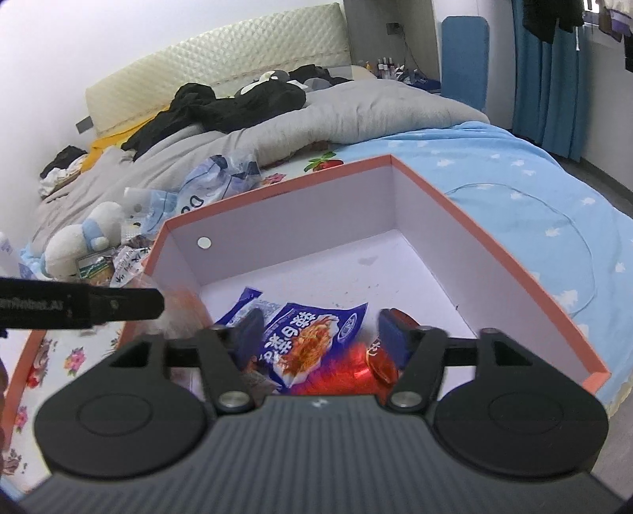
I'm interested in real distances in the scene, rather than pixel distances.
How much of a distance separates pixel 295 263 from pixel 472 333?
24.3 cm

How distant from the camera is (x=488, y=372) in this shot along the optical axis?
0.197ft

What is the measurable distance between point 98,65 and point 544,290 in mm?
2384

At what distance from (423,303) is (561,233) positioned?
0.26 meters

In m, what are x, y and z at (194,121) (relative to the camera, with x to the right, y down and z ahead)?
(-0.395, -0.387, 0.798)

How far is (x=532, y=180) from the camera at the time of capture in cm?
45.1

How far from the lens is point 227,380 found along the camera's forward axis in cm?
6.4

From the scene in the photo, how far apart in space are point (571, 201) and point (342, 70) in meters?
1.38

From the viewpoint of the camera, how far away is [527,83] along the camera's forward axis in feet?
4.81

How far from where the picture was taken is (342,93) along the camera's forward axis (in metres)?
0.84

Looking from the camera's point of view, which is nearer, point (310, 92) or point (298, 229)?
point (298, 229)

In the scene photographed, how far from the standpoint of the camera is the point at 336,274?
37.0cm

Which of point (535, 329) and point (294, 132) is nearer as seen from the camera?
point (535, 329)

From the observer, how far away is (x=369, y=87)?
2.798 ft

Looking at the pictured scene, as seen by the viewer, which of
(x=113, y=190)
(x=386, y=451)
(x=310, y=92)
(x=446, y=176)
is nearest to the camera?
(x=386, y=451)

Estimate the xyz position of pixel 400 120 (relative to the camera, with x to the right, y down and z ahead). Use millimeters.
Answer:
(196, -309, 661)

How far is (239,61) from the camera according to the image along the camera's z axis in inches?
59.71

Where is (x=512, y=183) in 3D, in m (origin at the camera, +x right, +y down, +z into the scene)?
(0.354, -0.114, 0.452)

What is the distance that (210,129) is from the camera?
0.79m

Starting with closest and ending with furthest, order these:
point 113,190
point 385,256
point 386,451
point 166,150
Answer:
1. point 386,451
2. point 385,256
3. point 113,190
4. point 166,150

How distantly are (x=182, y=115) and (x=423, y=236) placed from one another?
0.85m

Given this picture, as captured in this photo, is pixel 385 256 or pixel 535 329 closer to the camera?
pixel 535 329

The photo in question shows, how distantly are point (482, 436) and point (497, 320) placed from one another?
0.666 ft
